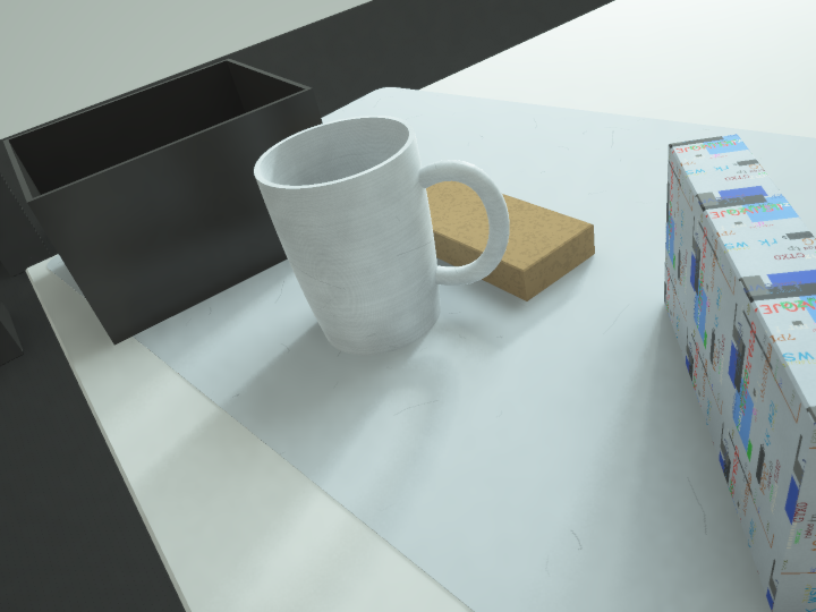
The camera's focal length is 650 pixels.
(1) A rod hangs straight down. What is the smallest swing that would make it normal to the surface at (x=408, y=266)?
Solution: 87°.
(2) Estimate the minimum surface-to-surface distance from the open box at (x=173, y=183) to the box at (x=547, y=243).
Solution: 3.5 centimeters.
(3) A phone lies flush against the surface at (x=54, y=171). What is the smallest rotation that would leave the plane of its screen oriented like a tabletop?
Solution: 90°.
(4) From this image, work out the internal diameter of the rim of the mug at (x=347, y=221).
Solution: 7.3 centimeters.
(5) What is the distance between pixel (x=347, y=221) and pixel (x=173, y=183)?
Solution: 14.7 centimeters.
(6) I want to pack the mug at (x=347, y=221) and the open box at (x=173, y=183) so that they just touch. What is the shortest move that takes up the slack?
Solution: 6.7 centimeters.
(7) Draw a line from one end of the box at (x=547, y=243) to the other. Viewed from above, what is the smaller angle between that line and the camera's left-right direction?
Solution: 52°.
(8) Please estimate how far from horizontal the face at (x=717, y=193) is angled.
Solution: 0°.
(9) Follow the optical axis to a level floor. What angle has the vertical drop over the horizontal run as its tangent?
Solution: 35°.
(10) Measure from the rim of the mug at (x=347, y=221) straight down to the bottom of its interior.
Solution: 9.5 centimeters.
